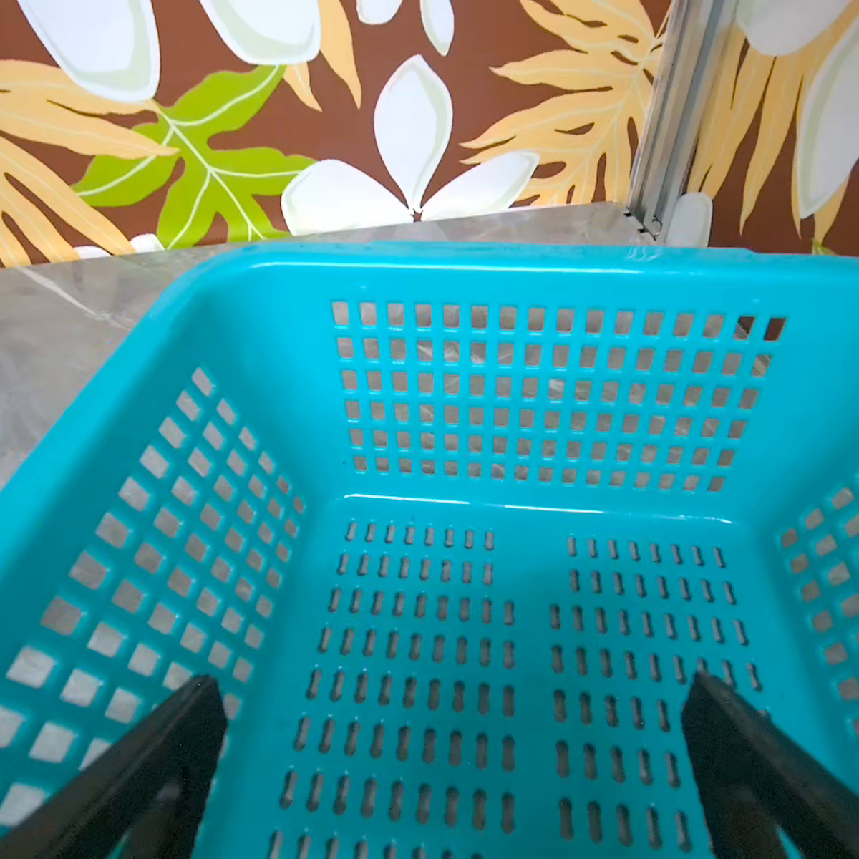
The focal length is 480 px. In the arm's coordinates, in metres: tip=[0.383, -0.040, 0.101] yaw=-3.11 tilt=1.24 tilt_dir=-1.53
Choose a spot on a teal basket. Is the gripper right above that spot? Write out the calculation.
Teal basket: pixel (511, 260)
Going straight down, the gripper lands at: (461, 795)
Error right in the image ≈ 0.021 m
Error up in the image ≈ 0.124 m
Image right, in the arm's axes = (cos(yaw), sin(yaw)) = (cos(-3.11), sin(-3.11)) = (-1.000, -0.032)
Image up, in the arm's axes = (-sin(yaw), cos(yaw)) = (0.032, -1.000)
Move = error right × image right + error up × image up = 0.021 × (-1.000, -0.032) + 0.124 × (0.032, -1.000) = (-0.017, -0.125) m
Target = tip + move = (0.383, -0.040) + (-0.017, -0.125) = (0.366, -0.165) m
Length of the move = √((-0.017)² + (-0.125)²) = 0.126 m
Lined up (within 0.02 m)? 0.126 ≥ 0.02, so no
